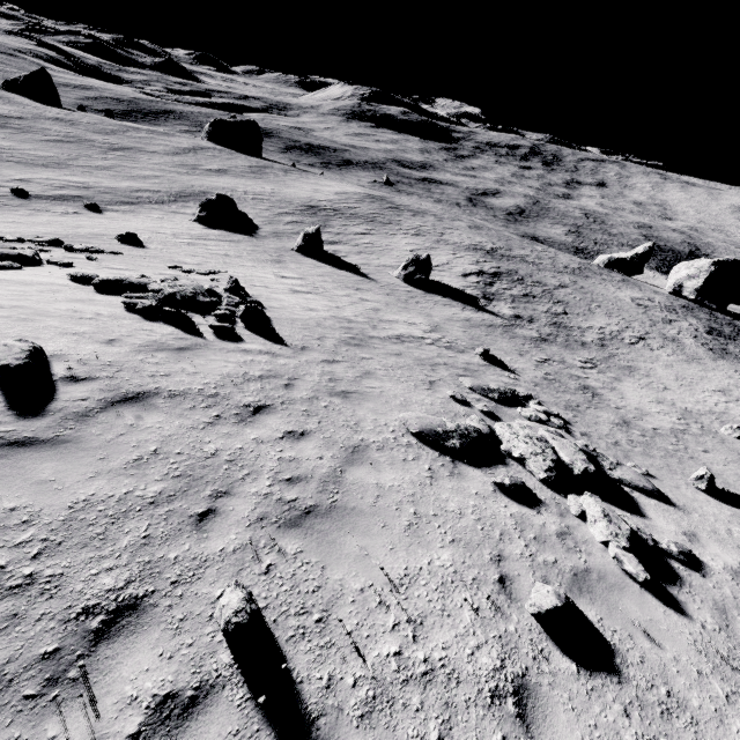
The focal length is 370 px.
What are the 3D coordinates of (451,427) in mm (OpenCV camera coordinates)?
(1838, 1291, 8344)

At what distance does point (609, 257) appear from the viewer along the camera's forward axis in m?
58.1

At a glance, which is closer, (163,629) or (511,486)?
(163,629)

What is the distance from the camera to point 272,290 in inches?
704

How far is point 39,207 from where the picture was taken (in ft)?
97.6

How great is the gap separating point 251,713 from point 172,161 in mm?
69522

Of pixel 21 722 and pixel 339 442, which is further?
pixel 339 442

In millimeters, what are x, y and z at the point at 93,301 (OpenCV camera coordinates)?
(-7841, -1948, 10477)

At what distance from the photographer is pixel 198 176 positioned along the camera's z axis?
50531 mm

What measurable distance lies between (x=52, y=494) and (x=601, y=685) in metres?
6.79

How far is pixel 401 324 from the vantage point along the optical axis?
1817 centimetres

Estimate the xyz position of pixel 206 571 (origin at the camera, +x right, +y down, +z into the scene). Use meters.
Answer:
(-1.86, 2.30, 4.21)

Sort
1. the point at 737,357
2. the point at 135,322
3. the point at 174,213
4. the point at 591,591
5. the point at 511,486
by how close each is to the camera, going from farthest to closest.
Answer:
the point at 174,213
the point at 737,357
the point at 135,322
the point at 511,486
the point at 591,591

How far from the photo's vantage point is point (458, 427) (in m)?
8.49

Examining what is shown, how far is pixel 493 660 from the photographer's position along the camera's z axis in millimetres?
4062

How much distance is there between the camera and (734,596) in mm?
6145

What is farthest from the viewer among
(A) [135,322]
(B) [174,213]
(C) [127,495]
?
(B) [174,213]

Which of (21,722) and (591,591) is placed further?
(591,591)

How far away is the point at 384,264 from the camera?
3100 cm

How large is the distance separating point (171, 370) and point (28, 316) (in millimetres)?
3838

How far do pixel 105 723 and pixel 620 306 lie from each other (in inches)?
1619

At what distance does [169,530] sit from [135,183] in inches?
2002

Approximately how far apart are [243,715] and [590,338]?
28.4m
